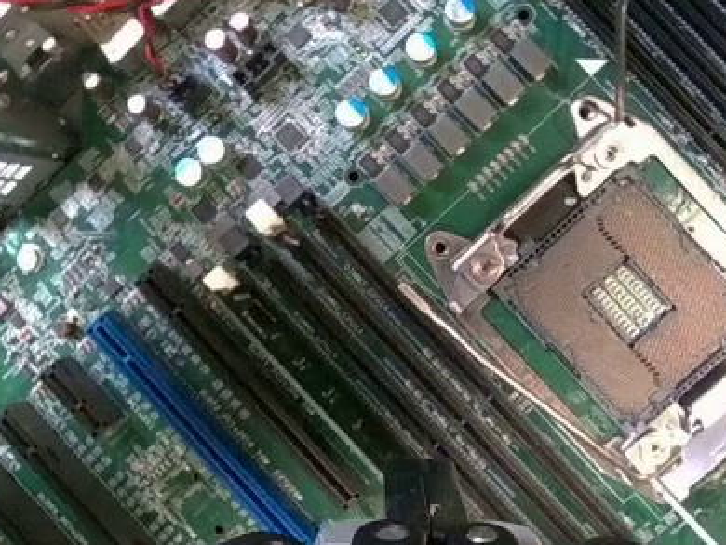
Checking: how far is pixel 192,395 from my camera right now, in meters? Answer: 0.218
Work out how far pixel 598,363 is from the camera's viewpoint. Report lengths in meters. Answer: 0.207
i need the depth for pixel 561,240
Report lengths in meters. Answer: 0.207
